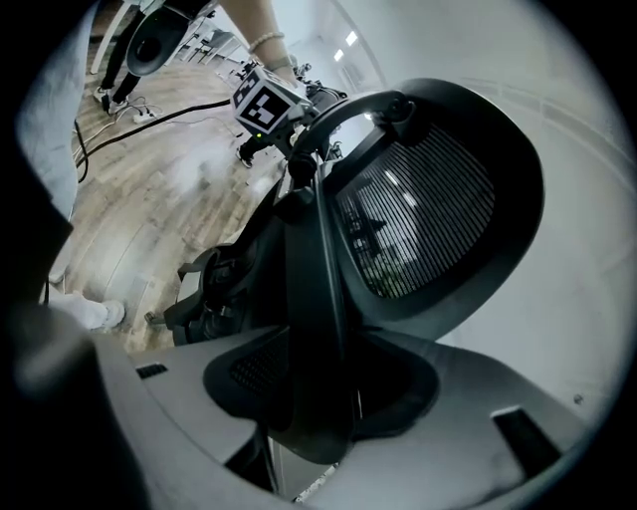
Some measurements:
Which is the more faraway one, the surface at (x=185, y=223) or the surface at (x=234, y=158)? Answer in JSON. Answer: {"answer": "surface at (x=234, y=158)"}
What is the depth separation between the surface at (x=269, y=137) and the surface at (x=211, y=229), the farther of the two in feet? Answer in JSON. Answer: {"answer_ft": 2.6}
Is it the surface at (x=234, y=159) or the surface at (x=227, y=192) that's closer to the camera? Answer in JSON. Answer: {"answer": "surface at (x=227, y=192)"}
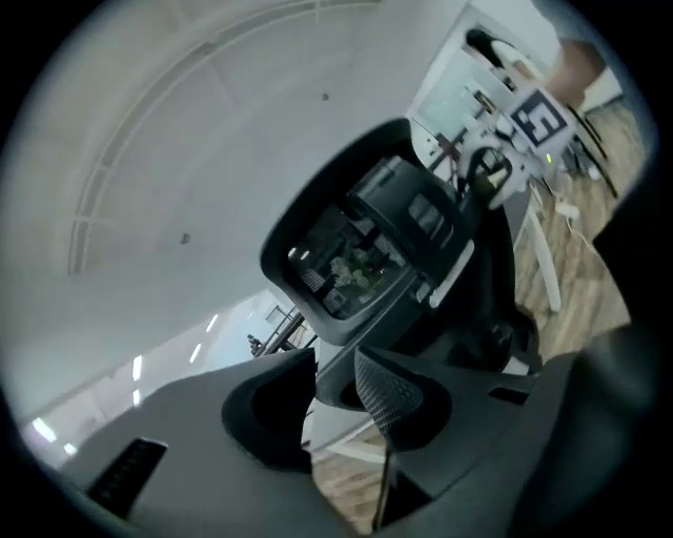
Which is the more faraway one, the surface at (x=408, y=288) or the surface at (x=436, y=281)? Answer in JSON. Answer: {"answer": "surface at (x=408, y=288)"}
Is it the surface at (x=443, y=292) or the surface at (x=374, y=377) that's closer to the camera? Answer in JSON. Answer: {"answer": "surface at (x=374, y=377)"}
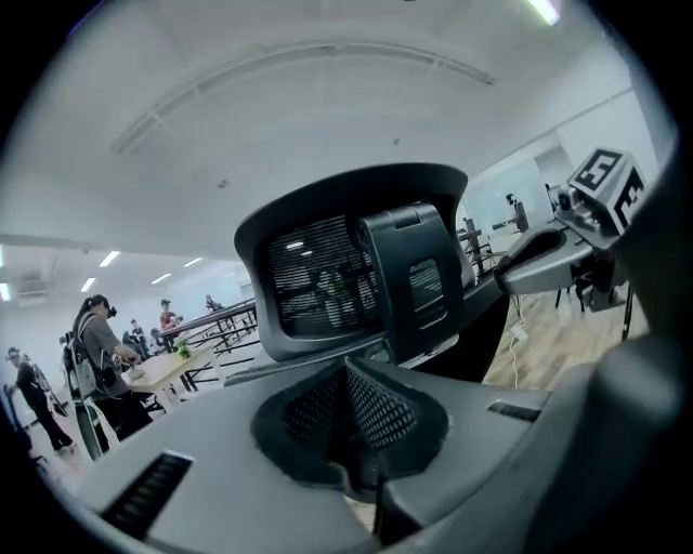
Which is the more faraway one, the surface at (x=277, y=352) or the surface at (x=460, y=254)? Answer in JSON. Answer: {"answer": "surface at (x=460, y=254)"}
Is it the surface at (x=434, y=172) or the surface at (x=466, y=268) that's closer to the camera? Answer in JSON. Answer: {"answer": "surface at (x=434, y=172)"}
